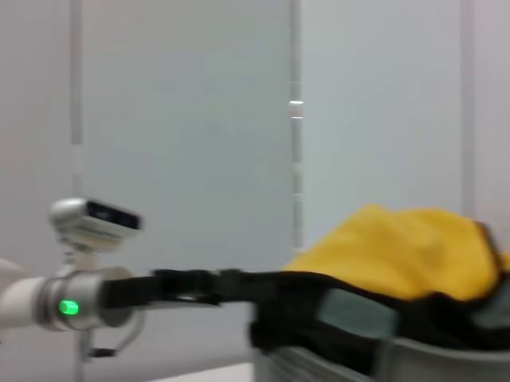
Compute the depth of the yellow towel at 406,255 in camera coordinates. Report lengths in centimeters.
48.1 centimeters
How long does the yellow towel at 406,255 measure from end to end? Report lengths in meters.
0.181 meters
